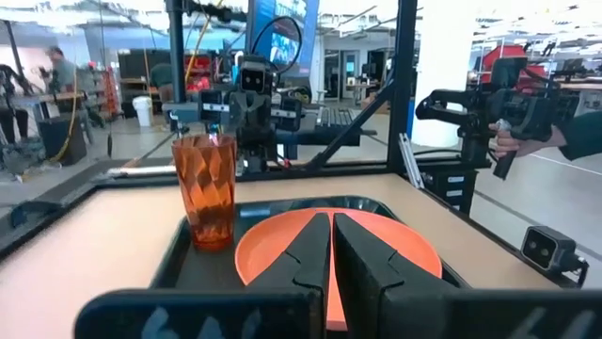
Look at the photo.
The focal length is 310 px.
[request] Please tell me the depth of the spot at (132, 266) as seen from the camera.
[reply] 0.40 metres
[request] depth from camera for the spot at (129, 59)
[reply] 4.32 metres
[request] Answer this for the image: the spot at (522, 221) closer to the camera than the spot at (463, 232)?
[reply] no
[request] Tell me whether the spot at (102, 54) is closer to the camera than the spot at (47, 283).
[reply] no
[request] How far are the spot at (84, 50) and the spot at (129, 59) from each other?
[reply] 0.53 metres
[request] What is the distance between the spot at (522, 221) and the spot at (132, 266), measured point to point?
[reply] 2.47 metres
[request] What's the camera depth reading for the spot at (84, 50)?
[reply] 4.06 metres
